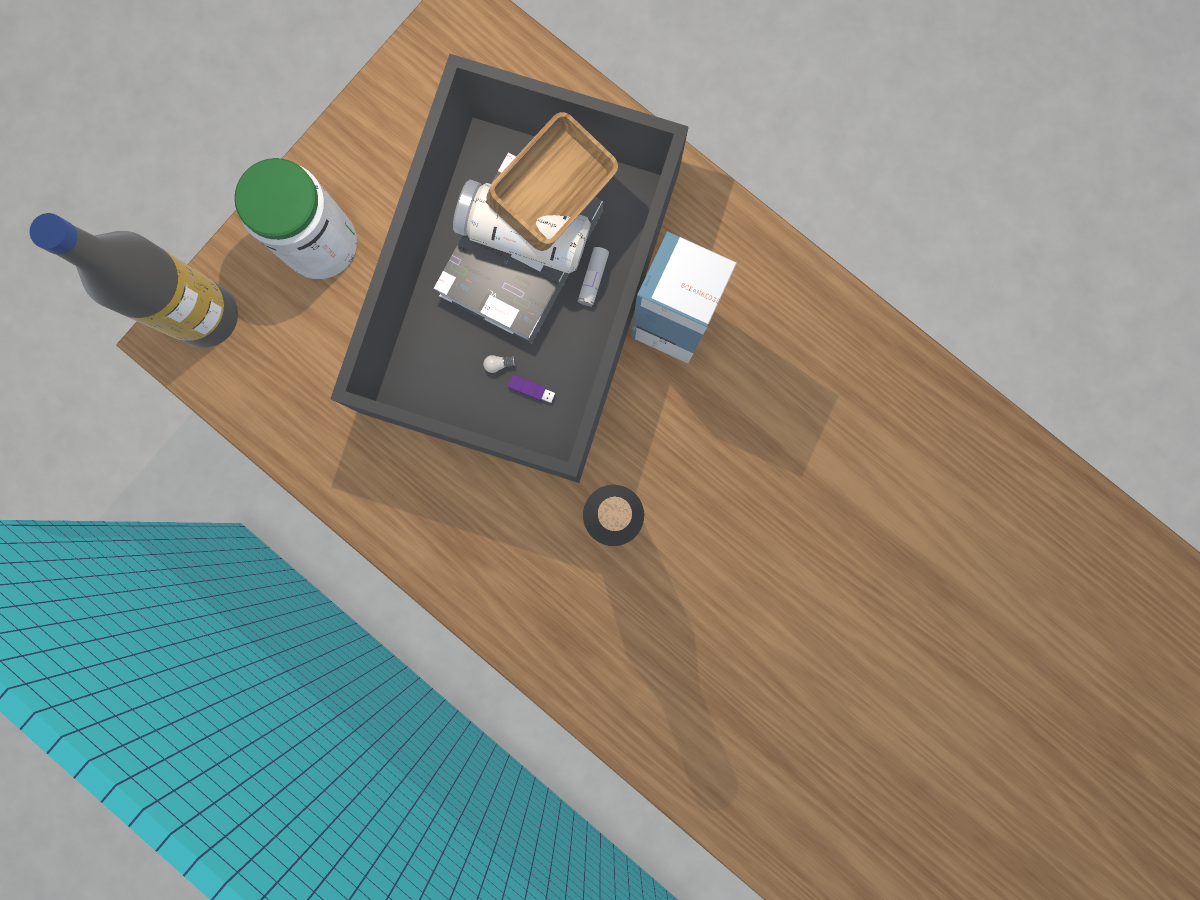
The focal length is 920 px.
* **straight-line distance the box at (679, 296) to the point at (1199, 374) (millimetres):** 1559
* **lens-to-tray at (551, 179) distance (millimetres):** 969
* **front-most of the USB stick at (530, 389), the box at (679, 296):** box
* **the jar at (295, 218) depth (millimetres):** 911
* **Distance (the USB stick at (530, 389), the jar at (295, 218)) (millimetres):** 302
* **the point at (752, 313) camera distance (millimetres):** 1057
